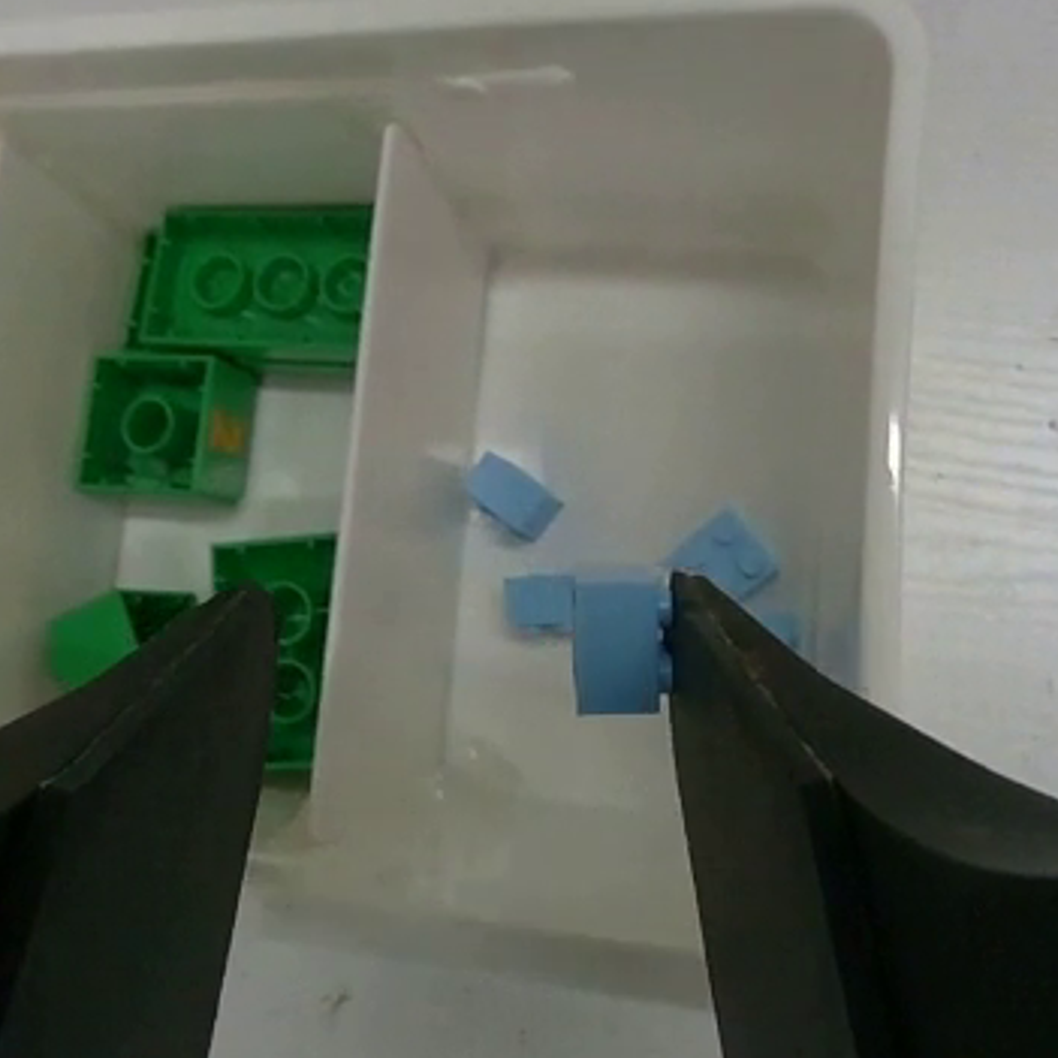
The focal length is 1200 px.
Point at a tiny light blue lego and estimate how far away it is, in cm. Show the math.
Pixel: (513, 498)
Endpoints: (472, 467), (547, 523)
Apparent size = sqrt((547 - 472)^2 + (523 - 467)^2) = 94 px
Actual size: about 2.0 cm
Distance from the camera = focal length * actual size / apparent size = 1200 * 2.0 / 94 = 25.5 cm
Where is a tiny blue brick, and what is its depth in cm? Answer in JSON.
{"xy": [541, 604], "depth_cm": 24.0}
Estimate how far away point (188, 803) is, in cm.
11.2
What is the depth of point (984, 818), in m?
0.075
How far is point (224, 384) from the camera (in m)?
0.262
